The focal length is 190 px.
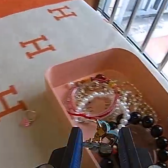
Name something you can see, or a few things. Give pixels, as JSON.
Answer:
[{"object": "gold charm", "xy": [103, 134]}]

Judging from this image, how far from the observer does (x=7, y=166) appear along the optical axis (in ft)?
0.618

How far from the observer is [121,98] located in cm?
23.9

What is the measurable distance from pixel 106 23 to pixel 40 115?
0.760 feet

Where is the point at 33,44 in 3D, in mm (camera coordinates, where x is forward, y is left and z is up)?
(303, 83, 64)

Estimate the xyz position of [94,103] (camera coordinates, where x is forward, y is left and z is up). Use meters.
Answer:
(0.232, -0.013, -0.023)

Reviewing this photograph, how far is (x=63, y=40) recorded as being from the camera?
12.56 inches

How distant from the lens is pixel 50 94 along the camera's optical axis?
216 mm

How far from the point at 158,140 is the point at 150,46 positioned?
64.2 centimetres

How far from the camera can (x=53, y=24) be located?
341 mm

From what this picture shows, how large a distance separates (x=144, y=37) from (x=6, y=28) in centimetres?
64.0

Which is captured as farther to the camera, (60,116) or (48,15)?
(48,15)

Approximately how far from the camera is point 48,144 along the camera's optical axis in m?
0.213

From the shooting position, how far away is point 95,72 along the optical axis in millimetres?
281

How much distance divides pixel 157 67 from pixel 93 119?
2.110 ft

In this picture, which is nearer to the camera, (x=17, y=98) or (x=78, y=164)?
(x=78, y=164)

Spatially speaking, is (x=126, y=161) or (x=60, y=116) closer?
(x=126, y=161)

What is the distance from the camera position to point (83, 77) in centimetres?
27.4
